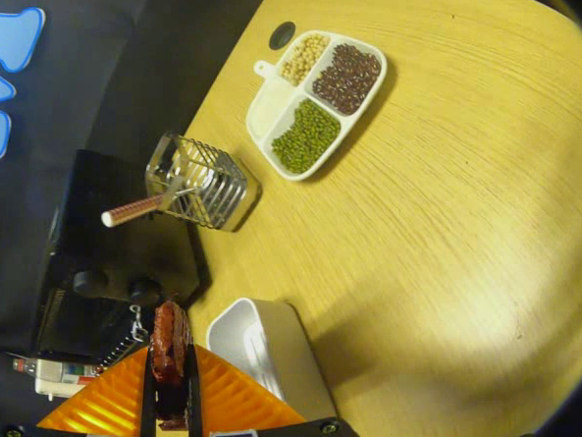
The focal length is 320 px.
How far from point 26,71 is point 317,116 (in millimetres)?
499

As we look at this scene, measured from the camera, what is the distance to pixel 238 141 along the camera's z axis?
39.7cm

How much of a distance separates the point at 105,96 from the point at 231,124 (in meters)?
0.25

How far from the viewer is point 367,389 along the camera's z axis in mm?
182

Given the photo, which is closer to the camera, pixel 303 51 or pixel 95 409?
pixel 95 409

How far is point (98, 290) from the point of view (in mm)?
277

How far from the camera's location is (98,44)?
0.38 m

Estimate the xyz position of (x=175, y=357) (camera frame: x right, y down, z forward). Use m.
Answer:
(-0.038, 0.059, 0.099)

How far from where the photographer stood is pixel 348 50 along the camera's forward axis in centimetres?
25.4

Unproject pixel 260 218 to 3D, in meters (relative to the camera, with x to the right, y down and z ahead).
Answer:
(-0.032, 0.000, 0.326)

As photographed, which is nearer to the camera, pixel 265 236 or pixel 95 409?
pixel 95 409

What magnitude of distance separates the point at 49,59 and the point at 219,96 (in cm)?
31.2

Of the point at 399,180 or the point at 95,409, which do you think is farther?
the point at 399,180

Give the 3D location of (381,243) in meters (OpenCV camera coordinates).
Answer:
(0.066, 0.019, 0.218)

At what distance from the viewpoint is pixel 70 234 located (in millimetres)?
256

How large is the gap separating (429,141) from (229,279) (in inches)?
9.96

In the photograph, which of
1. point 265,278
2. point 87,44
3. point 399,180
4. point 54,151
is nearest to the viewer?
point 399,180

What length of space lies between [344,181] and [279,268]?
0.10m

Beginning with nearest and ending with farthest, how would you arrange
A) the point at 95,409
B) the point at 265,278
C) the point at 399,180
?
the point at 95,409, the point at 399,180, the point at 265,278

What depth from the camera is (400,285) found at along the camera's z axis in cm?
19.6

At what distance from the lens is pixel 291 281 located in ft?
0.89

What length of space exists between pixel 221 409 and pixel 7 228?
748 mm

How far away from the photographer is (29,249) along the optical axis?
1.857ft
